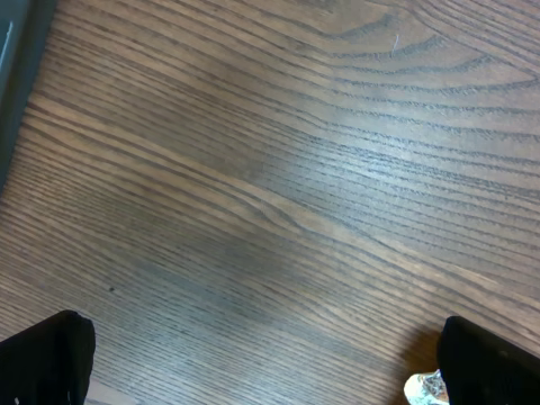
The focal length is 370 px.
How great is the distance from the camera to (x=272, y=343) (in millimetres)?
235

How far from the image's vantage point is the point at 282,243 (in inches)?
8.93

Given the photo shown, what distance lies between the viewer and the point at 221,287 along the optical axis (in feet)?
0.756

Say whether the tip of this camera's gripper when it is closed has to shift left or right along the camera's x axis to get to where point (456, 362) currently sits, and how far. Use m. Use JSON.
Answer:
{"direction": "right", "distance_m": 0.048}

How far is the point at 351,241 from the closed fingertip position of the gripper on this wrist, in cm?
14.2

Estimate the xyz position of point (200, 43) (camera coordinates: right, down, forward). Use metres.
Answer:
(-0.041, -0.093, 0.213)

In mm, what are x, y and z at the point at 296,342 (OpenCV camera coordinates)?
(17, 90, 234)

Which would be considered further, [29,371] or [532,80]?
[532,80]

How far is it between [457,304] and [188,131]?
0.198 meters

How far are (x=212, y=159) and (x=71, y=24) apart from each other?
0.376 feet

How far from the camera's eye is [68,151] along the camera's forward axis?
0.724 ft

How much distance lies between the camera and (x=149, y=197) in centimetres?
22.4

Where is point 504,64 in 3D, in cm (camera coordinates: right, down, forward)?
(13.7, -8.0, 21.4)

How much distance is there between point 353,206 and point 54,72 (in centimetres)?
19.8

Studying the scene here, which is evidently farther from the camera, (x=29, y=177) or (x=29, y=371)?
(x=29, y=177)

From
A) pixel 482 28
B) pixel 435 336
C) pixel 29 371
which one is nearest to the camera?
pixel 29 371

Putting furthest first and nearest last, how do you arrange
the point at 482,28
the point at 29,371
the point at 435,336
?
1. the point at 435,336
2. the point at 482,28
3. the point at 29,371

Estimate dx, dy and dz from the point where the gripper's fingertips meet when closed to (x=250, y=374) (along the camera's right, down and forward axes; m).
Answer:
(-0.010, 0.078, 0.142)

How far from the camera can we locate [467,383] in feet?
0.277

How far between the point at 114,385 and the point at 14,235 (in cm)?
11.7

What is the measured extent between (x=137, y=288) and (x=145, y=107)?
113 mm

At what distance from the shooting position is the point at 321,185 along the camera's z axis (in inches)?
8.75

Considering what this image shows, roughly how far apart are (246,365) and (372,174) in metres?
0.145

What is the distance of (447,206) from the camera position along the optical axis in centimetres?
22.4

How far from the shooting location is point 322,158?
8.68 inches

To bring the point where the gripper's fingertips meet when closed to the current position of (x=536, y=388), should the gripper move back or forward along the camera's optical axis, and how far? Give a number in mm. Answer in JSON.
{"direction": "back", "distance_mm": 31}

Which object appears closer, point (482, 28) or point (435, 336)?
point (482, 28)
